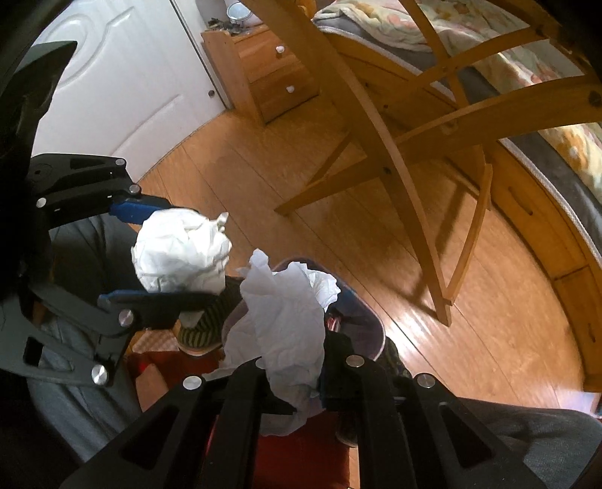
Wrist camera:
The camera depth at the small dark-rimmed bin at (365, 331) is 41.1 cm.
Measured from the camera, the thin crumpled tissue at (286, 320) is 8.4 cm away.
The range from the camera to the small wooden nightstand at (271, 72) is 73.3 cm.
The distance of the small wooden nightstand at (271, 72) from the small dark-rimmed bin at (365, 331) is about 101.3 cm.
In camera coordinates, the point at (391, 263) has a depth of 65.6 cm.
